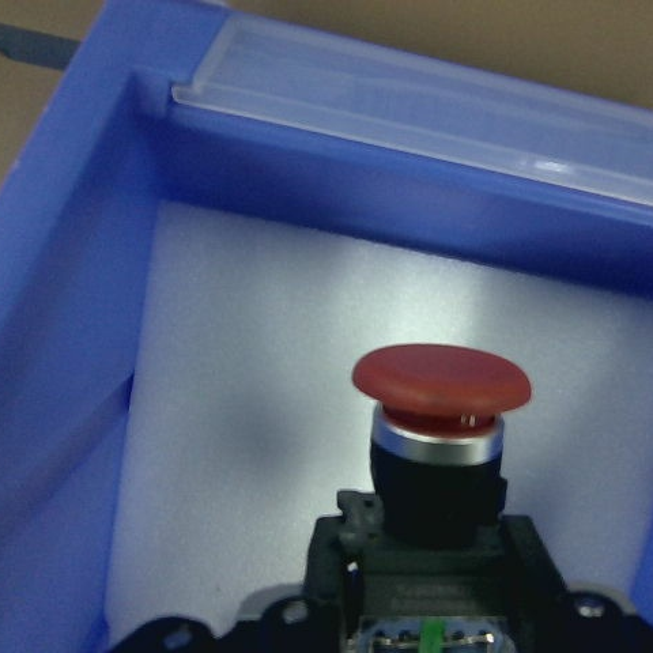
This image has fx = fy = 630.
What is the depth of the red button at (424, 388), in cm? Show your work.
Actual span ≈ 3.9 cm
Edge pixels: (353, 380), (529, 400)
Span in the image = √((529 - 353)² + (400 - 380)²) = 177 px
Distance = focal length · actual span / span in the image = 630 · 3.9 / 177 = 13.9 cm
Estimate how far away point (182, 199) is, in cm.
17.9
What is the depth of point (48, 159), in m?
0.120
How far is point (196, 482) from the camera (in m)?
0.197
